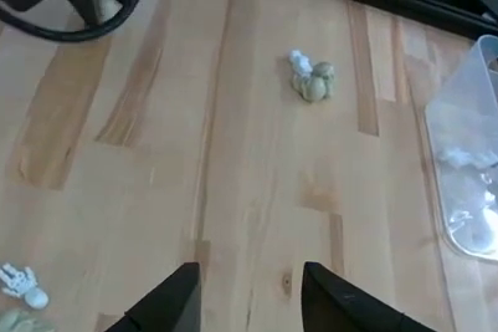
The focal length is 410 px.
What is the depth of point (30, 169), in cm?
28.8
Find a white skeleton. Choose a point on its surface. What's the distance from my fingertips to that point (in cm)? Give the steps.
Where the fingertips would meet: at (260, 286), depth ≈ 10.9 cm
White skeleton: at (20, 281), depth ≈ 24.5 cm
Forward = object depth − fingertip depth = 24.5 − 10.9 = 13.6 cm
Right of the fingertips ≈ -13.3 cm
Down from the fingertips ≈ 2.1 cm
Straight-line distance = √(forward² + right² + down²) = √(13.6² + (-13.3)² + 2.1²) = 19.1 cm
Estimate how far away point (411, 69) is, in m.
0.451
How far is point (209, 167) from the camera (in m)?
0.326
